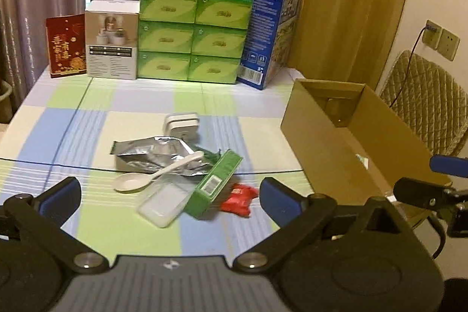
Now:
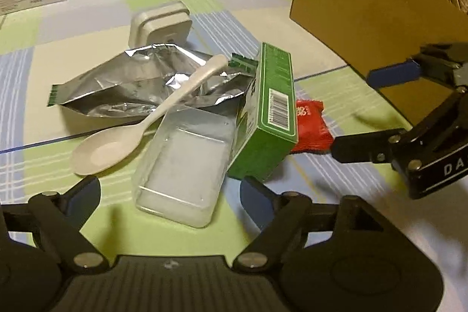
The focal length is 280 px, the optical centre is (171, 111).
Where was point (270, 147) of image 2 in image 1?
[200, 201]
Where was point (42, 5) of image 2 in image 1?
[119, 78]
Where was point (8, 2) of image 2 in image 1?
[96, 70]
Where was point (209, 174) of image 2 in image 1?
[176, 207]
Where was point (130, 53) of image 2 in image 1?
[156, 139]
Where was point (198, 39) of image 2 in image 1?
[206, 133]
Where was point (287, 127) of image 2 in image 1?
[210, 194]
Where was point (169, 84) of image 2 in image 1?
[173, 159]
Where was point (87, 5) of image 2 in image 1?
[148, 89]
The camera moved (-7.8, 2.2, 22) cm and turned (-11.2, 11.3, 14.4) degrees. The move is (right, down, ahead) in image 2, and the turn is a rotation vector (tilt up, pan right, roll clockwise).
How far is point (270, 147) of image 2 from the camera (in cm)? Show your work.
Same point in image 1: (200, 201)
Lens distortion: too large to triangulate
Depth by eye ≈ 17.2 cm
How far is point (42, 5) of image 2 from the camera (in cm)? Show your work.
Same point in image 1: (119, 78)
Lens distortion: too large to triangulate
Depth by eye ≈ 42.3 cm
